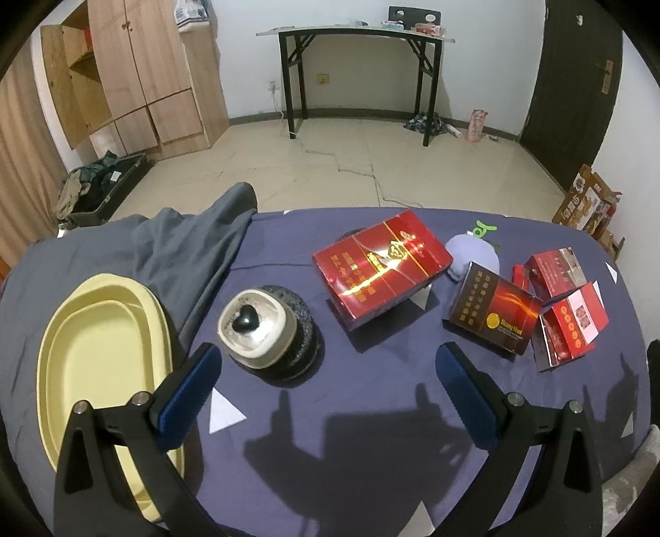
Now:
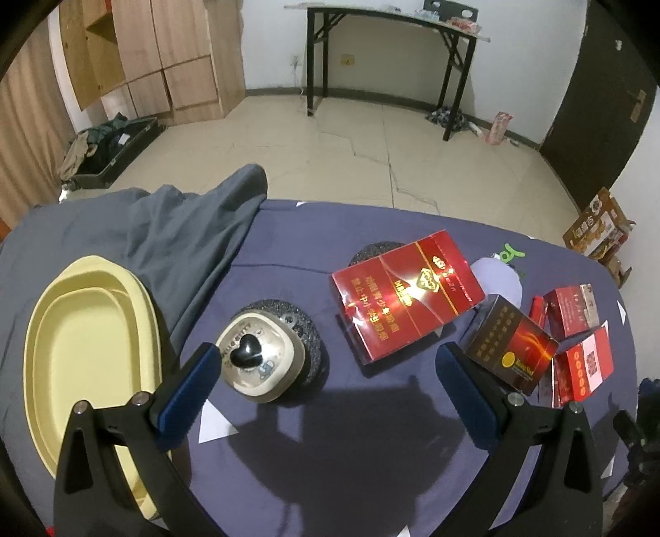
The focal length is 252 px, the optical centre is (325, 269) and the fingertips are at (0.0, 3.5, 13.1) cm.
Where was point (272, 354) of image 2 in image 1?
[267, 321]
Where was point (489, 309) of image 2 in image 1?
[465, 275]
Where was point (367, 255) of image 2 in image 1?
[345, 240]
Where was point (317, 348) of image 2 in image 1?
[308, 321]
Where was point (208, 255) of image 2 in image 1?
[208, 262]
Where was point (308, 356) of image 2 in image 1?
[300, 326]
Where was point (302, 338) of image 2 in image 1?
[295, 312]
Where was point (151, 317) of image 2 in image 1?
[161, 319]
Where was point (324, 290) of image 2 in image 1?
[314, 279]
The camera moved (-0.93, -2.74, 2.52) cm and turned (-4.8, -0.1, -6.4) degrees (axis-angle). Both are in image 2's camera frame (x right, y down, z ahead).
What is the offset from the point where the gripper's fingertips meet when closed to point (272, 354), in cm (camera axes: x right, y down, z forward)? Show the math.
In image 1: (267, 321)
Lens distortion: small
With the camera's turn undone = (267, 321) rotated by (4.8, 0.1, 6.4) degrees = (264, 293)
Disparity in y = 293 - 354 = -61 px
Pixels from centre = 293 - 269 = 24 px
Depth = (focal length * move down - pixels from centre * move ahead) / disparity = (252 * (-2.74) - 24 * 2.52) / (-61) = (-690.48 - 60.48) / (-61) = -750.96 / (-61) = 12.3 cm
Right of the camera: about -2.8 cm
Down from the camera: about 4.4 cm
From the fingertips = (right, down, depth) - fingertips = (-2.8, 4.4, 12.3) - (0.0, 3.5, 13.1) = (-2.8, 0.9, -0.8) cm
Would closing now pinch that exact spot? maybe
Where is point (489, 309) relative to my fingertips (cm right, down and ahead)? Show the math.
In image 1: (465, 275)
Lens distortion: too large to triangulate
Depth: about 16.1 cm
Right of the camera: about 12.6 cm
Down from the camera: about 3.0 cm
From the fingertips = (right, down, depth) - fingertips = (12.6, 3.0, 16.1) - (0.0, 3.5, 13.1) = (12.6, -0.5, 3.0) cm
Would closing now pinch that exact spot? no
